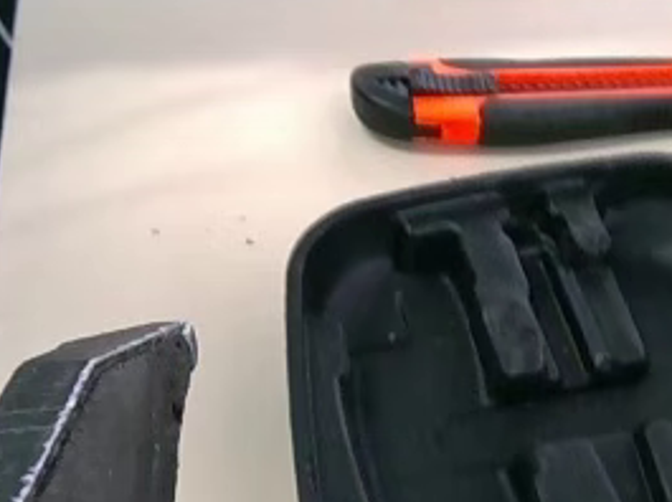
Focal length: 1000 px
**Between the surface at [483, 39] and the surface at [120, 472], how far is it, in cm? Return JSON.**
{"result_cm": 34.4}

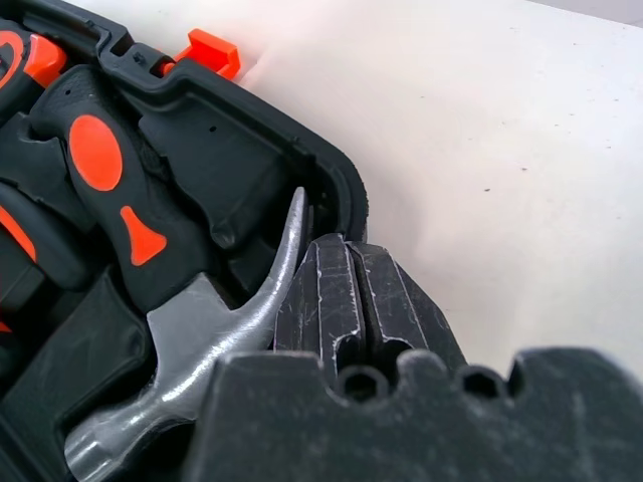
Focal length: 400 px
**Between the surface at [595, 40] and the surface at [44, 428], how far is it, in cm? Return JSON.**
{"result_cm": 23.5}

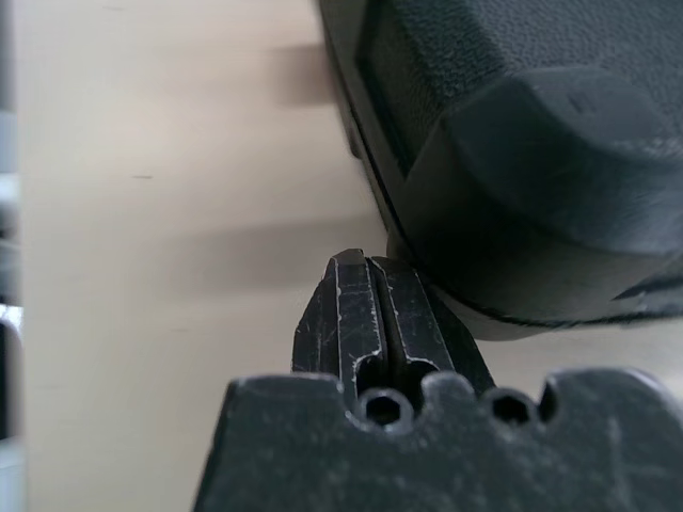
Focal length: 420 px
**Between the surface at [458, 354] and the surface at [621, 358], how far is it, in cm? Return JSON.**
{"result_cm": 7.5}

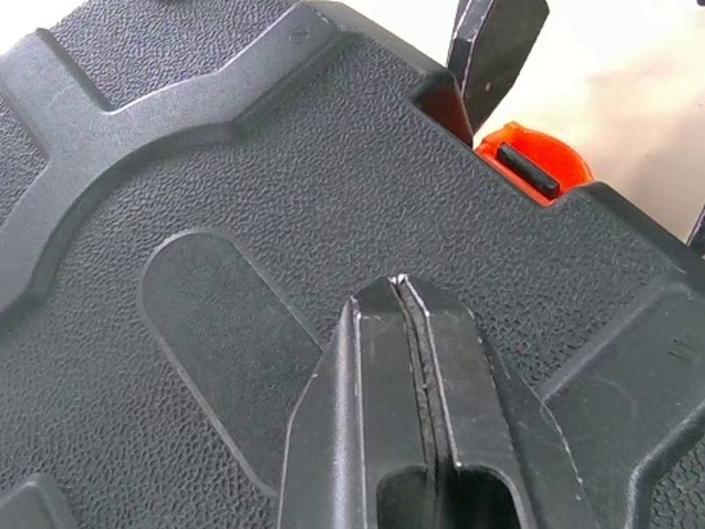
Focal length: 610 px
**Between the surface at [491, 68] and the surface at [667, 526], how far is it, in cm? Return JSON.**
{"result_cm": 11.5}

